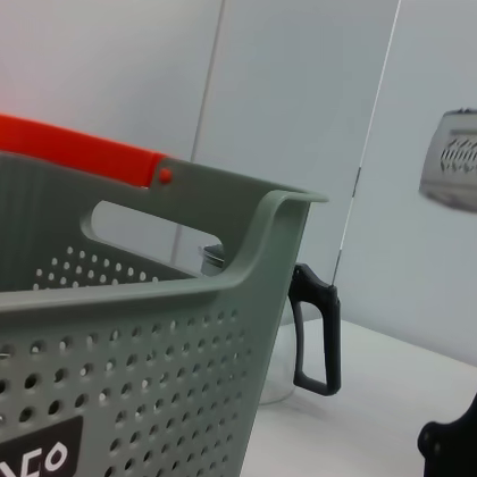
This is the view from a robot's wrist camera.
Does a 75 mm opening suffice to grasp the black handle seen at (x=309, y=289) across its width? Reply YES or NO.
YES
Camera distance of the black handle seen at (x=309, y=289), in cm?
56.7 cm
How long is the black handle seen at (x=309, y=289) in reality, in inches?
4.0 in
